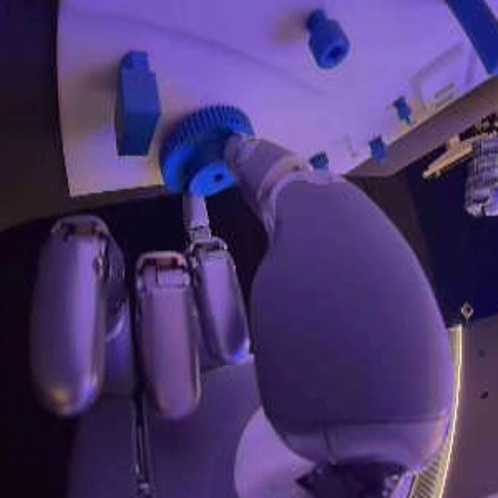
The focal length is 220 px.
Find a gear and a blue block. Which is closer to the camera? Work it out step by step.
Gear: at (205, 148), depth ≈ 11.2 cm
Blue block: at (138, 102), depth ≈ 5.9 cm
Depths: 5.9 < 11.2
Closer to the camera: blue block
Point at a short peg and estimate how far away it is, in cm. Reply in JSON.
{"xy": [327, 37], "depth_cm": 6.0}
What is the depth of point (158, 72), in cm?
7.5
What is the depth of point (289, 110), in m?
0.135
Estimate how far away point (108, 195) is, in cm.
14.3
